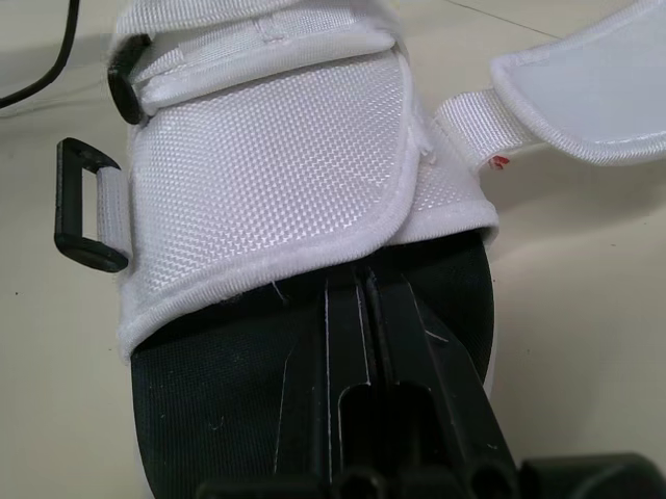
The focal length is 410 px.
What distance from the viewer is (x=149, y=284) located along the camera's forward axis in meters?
0.090

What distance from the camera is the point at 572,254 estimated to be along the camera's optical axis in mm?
134

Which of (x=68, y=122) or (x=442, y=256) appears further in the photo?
(x=68, y=122)

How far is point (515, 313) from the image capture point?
11.9 centimetres

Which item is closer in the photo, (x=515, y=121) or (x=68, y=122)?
(x=515, y=121)

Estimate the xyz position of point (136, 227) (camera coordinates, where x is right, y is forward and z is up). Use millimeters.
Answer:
(-50, 101, 6)

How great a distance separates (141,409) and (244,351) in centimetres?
2.5

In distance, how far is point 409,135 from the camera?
0.097 m

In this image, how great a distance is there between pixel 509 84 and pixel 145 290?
4.18 inches

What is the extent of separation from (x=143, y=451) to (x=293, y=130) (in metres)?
0.077

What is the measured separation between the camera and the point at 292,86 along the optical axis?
0.102 meters

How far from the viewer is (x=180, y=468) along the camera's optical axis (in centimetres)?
8.4

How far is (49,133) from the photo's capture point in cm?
20.7

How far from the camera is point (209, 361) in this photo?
90mm

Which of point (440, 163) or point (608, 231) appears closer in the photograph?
point (440, 163)

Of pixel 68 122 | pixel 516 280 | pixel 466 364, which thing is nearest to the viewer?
pixel 466 364

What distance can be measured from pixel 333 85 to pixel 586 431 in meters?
0.105

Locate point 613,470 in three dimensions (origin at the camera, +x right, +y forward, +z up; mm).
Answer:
(27, 39, -22)

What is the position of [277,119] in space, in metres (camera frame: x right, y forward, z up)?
(-0.014, 0.094, 0.031)

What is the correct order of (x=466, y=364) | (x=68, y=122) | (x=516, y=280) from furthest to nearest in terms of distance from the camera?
(x=68, y=122), (x=516, y=280), (x=466, y=364)

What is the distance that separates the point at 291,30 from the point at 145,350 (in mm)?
86

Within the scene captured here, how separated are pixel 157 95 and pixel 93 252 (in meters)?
0.045

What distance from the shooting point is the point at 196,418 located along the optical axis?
3.38 inches
